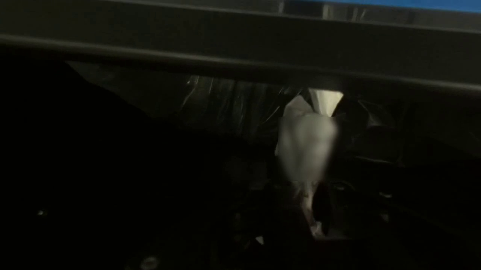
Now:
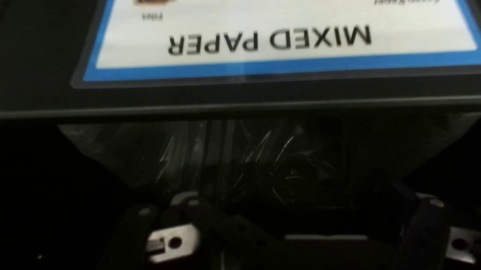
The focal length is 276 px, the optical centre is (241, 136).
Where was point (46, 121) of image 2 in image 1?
[11, 50]
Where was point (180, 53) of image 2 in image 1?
out of view
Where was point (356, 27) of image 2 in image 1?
out of view
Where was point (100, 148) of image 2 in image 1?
[110, 75]
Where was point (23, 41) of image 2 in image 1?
out of view
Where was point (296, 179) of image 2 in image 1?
[341, 122]
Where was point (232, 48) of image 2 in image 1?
out of view
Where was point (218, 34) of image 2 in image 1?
out of view
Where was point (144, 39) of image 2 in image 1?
out of view
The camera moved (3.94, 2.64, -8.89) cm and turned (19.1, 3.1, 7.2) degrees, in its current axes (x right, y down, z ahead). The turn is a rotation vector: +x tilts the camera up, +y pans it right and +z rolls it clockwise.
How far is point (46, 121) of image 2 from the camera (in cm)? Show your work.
In image 1: (11, 50)
Lens distortion: small
Without the rotation = (11, 50) rotated by (-19.1, -3.1, -7.2) degrees = (-11, 173)
Shift in x = -11 - 46 = -57 px
Pixels from centre = -11 - 241 = -252 px
Depth = (focal length × move right - pixels from centre × move ahead) / shift = (276 × 3.94 - (-252) × (-8.89)) / (-57) = (1087.44 - 2240.28) / (-57) = -1152.84 / (-57) = 20.2 cm
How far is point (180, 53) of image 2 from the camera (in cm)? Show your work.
In image 1: out of view, so can't triangulate
Depth by eye ≈ 20.5 cm
